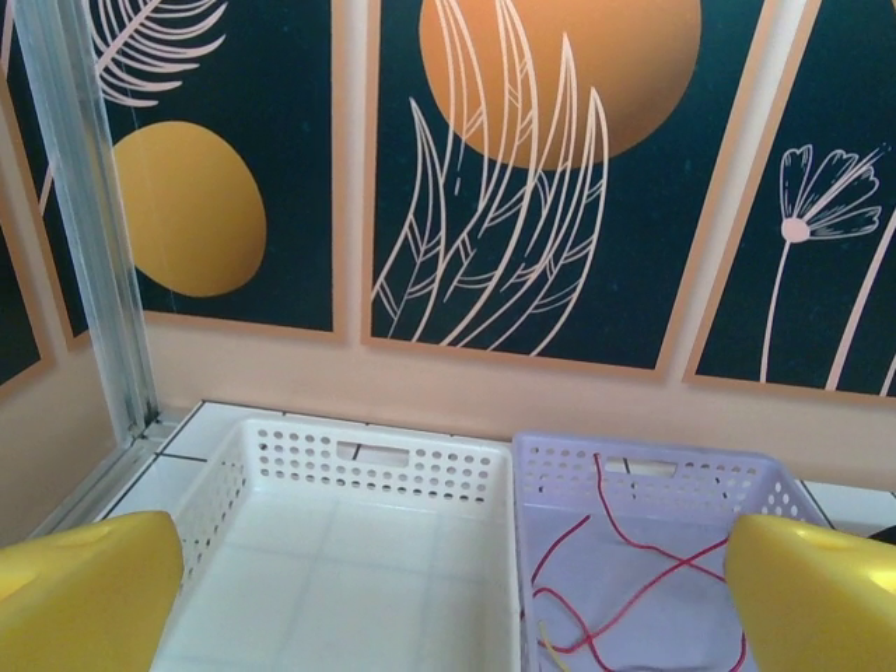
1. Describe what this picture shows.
Two yellow gripper fingers frame an empty white perforated basket and a light purple one holding red cords, in front of a wall decorated with dark panels of plant line art and golden round shapes.
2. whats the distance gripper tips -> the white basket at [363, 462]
435mm
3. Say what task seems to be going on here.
The gripper seems to be moving cords between the two baskets.
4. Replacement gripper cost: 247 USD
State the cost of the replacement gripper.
247 USD
